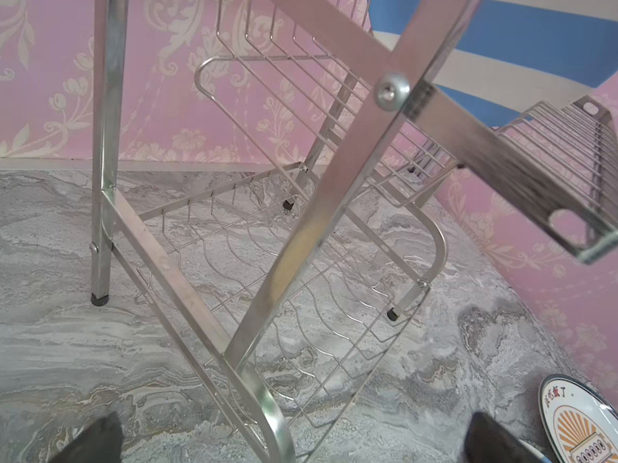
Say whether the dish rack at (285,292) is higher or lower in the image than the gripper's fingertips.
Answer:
higher
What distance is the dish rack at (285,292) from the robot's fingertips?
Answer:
75 mm
